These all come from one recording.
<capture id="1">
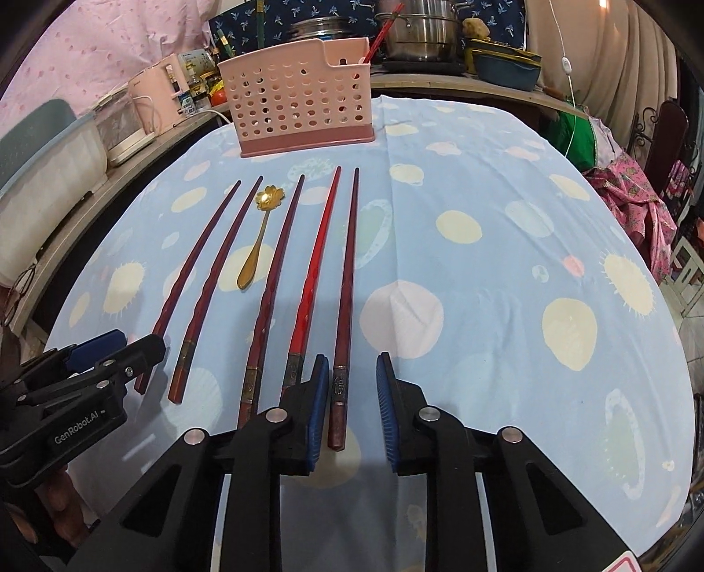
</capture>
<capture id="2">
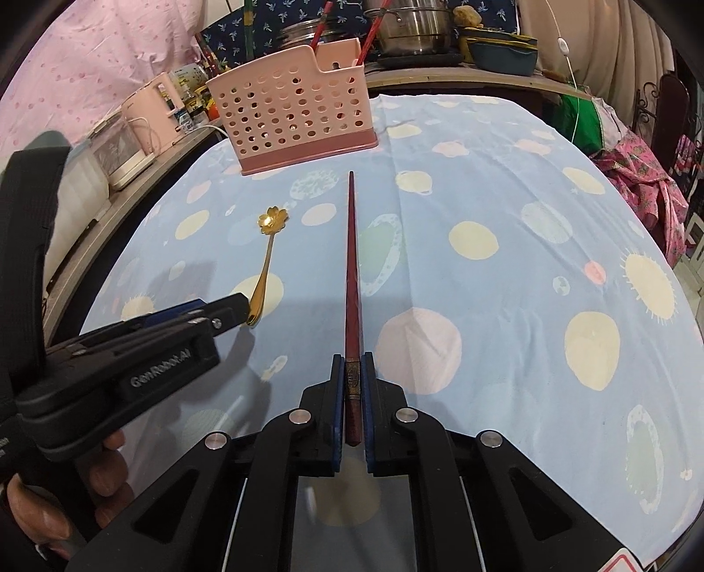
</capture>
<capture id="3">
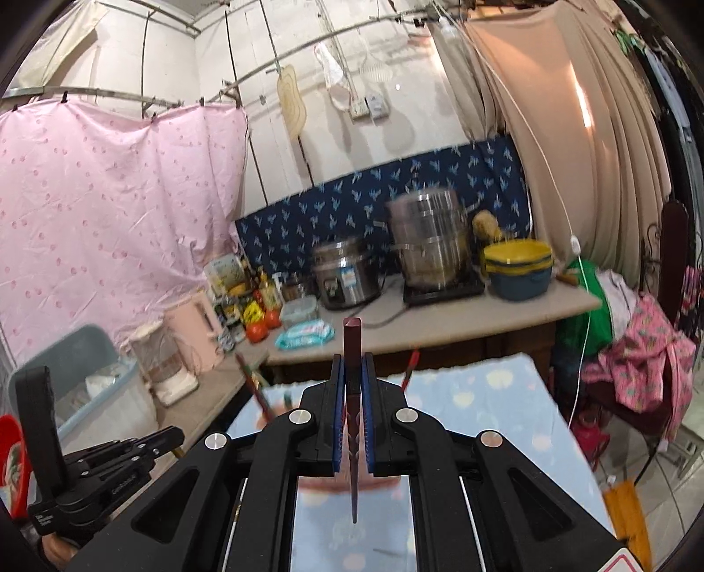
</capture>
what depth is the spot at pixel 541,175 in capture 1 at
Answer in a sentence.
It's about 0.229 m away.
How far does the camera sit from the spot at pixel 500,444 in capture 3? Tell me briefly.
Close to 0.059 m.
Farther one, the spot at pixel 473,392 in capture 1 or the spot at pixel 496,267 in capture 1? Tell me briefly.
Looks like the spot at pixel 496,267 in capture 1.
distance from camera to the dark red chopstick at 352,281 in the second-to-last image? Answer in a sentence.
I'd estimate 0.158 m.
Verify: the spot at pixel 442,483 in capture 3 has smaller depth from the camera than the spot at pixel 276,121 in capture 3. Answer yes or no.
yes
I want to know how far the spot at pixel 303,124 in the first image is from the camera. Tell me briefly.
Roughly 0.288 m from the viewpoint.
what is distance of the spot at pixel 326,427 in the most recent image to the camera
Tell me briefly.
Estimated at 0.076 m.
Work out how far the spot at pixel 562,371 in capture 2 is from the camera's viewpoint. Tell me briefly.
Somewhere near 0.108 m.
